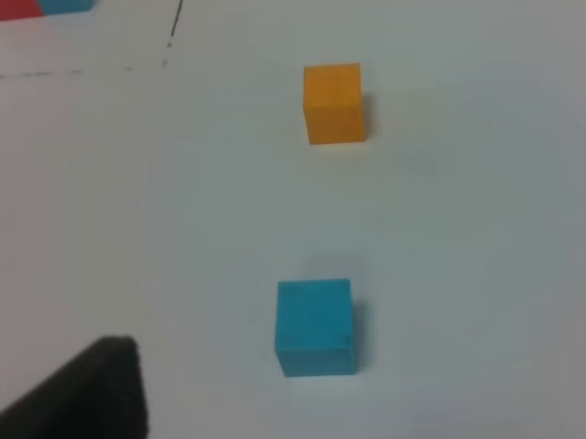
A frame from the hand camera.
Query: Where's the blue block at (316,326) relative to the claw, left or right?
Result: Should be left.
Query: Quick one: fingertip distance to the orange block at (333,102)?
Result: Roughly 30 centimeters.
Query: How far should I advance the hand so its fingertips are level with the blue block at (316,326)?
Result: Something like 17 centimeters.
